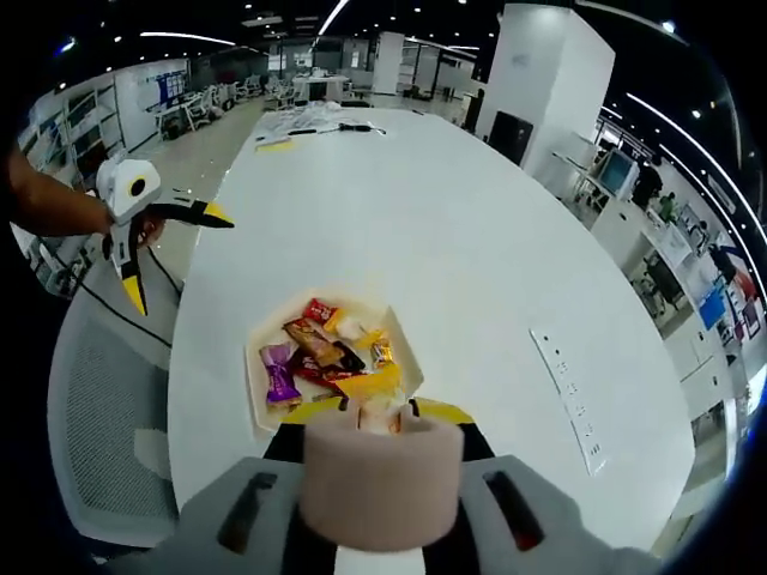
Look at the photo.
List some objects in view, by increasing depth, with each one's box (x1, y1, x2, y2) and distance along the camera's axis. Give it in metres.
purple wrapped candy: [260, 343, 302, 408], 0.260 m
brown wrapped candy: [284, 319, 344, 368], 0.290 m
red wrapped candy: [302, 298, 338, 326], 0.333 m

